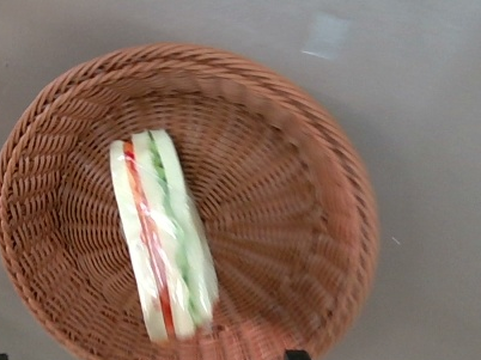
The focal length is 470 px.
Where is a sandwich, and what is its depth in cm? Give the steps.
Pixel: (164, 236)
Edges: (140, 133), (189, 336)
Size in the image = √((189 − 140)² + (336 − 133)²) = 209 px
Physical size ≈ 15.2 cm
Distance from the camera = focal length × physical size / size in the image = 470 × 15.2 / 209 = 34.2 cm
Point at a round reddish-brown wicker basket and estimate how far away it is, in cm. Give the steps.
Pixel: (281, 195)
Edges: (24, 113), (346, 327)
Size in the image = √((346 − 24)² + (327 − 113)²) = 387 px
Physical size ≈ 29.1 cm
Distance from the camera = focal length × physical size / size in the image = 470 × 29.1 / 387 = 35.3 cm
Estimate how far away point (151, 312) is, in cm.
30.2
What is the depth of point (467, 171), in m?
0.359
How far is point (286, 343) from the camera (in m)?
0.386
